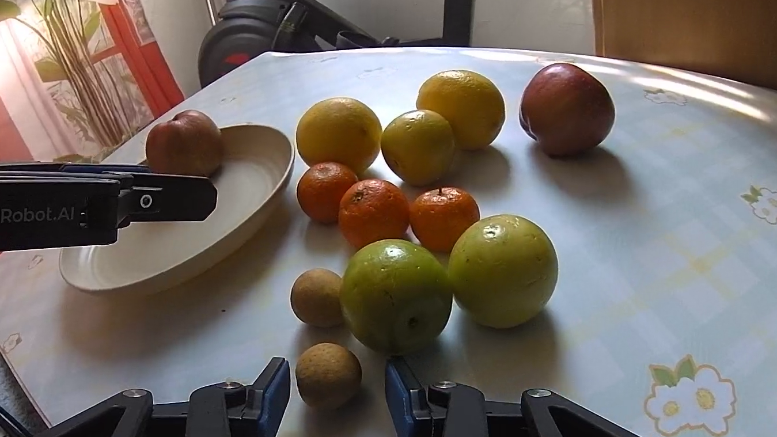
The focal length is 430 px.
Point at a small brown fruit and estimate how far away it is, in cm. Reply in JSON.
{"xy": [329, 375], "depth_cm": 14.6}
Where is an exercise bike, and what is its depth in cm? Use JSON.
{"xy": [265, 14], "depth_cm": 94.1}
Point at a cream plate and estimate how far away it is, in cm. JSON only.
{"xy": [150, 258], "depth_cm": 28.3}
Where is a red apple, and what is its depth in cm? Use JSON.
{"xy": [566, 107], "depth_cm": 22.4}
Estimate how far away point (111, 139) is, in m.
0.804
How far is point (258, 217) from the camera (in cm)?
24.8
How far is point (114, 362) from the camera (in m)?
0.224
